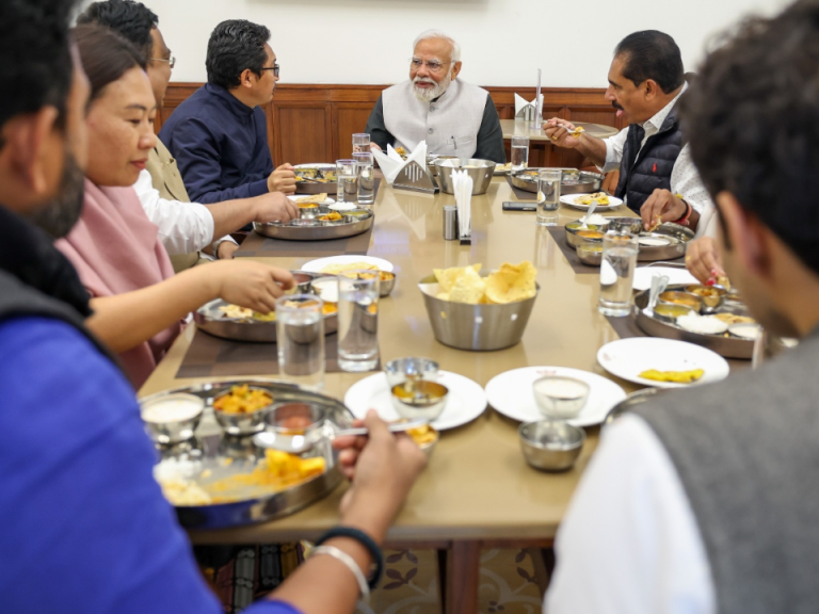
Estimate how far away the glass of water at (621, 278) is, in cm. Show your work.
Edge pixels: (622, 231), (615, 317)
Real size ≈ 18.9 cm
Apparent size = sqrt((622 - 615)^2 + (317 - 231)^2) = 86 px
Focal length ≈ 770 px
Depth = focal length * real size / apparent size = 770 * 18.9 / 86 = 169.2 cm
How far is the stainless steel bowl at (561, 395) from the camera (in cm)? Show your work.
Edge pixels: (533, 391), (589, 391)
Real size ≈ 8.8 cm
Apparent size = 589 - 533 = 56 px
Depth = focal length * real size / apparent size = 770 * 8.8 / 56 = 121.0 cm
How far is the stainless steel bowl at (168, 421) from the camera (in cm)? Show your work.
Edge pixels: (140, 408), (204, 408)
Real size ≈ 9.4 cm
Apparent size = 204 - 140 = 64 px
Depth = focal length * real size / apparent size = 770 * 9.4 / 64 = 113.1 cm
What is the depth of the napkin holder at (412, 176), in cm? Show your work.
Edge pixels: (392, 183), (439, 190)
Real size ≈ 19.7 cm
Apparent size = sqrt((439 - 392)^2 + (190 - 183)^2) = 48 px
Depth = focal length * real size / apparent size = 770 * 19.7 / 48 = 316.0 cm
